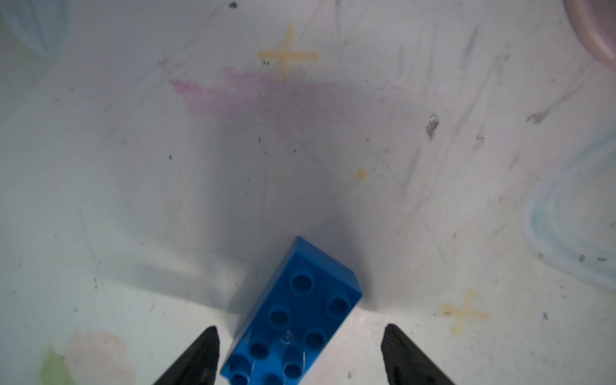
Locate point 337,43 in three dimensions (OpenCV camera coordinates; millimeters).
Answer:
(15, -63, 89)

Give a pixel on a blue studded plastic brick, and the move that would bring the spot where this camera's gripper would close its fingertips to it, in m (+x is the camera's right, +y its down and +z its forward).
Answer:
(293, 320), offset (-0.003, -0.006, -0.006)

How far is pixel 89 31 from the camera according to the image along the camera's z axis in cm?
9.2

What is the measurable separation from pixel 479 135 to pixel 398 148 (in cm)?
3.4

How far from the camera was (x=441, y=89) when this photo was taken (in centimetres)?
9.0

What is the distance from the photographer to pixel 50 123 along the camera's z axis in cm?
9.9

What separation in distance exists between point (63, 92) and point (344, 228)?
140 mm

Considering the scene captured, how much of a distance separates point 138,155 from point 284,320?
0.096m

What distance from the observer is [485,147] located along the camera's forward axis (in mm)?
94

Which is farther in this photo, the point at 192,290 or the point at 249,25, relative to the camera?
the point at 192,290

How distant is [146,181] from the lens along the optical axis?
10.2 cm

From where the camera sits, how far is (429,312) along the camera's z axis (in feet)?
0.354

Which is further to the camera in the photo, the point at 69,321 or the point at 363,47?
the point at 69,321

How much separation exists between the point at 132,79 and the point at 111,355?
13.6 centimetres

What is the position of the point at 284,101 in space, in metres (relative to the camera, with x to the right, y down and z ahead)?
(-0.007, -0.042, 0.094)

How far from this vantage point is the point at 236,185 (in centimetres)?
10.1

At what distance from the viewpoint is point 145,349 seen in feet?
0.389
